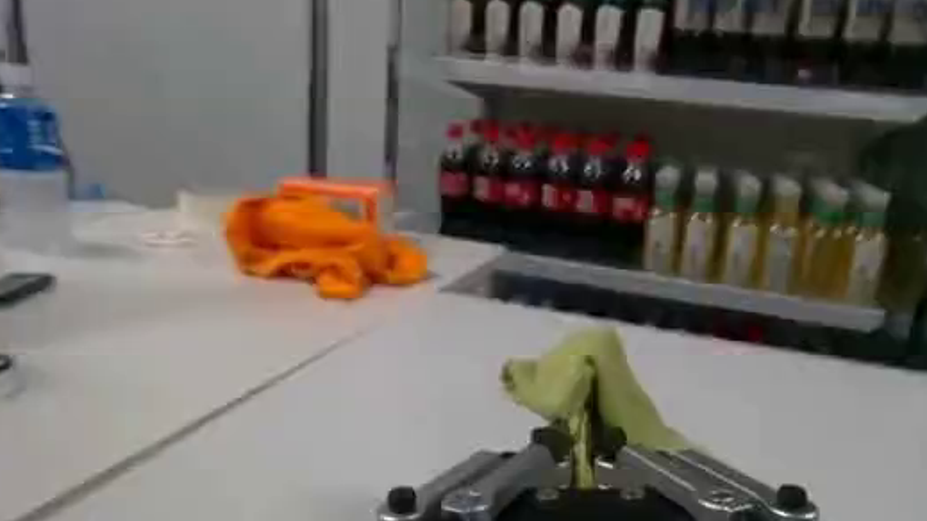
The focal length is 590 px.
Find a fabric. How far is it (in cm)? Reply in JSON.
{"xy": [293, 239], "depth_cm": 70.0}
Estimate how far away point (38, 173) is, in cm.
64.6
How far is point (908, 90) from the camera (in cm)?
99.0
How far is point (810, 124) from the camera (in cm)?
128.8
